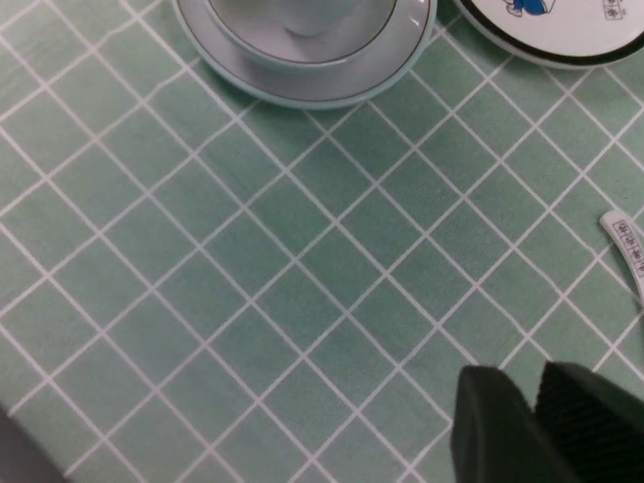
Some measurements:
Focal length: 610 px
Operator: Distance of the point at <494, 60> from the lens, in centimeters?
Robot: The camera is 45.4 cm from the point at <494, 60>.
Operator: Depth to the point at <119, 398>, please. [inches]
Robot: Close to 13.9 in.
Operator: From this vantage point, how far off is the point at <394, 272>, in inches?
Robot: It's about 15.8 in away.
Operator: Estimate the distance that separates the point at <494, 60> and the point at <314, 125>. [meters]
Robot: That's roughly 0.146 m.
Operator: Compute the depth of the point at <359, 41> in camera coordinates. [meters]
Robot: Roughly 0.403 m from the viewpoint.
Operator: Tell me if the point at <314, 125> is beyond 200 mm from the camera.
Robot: Yes.
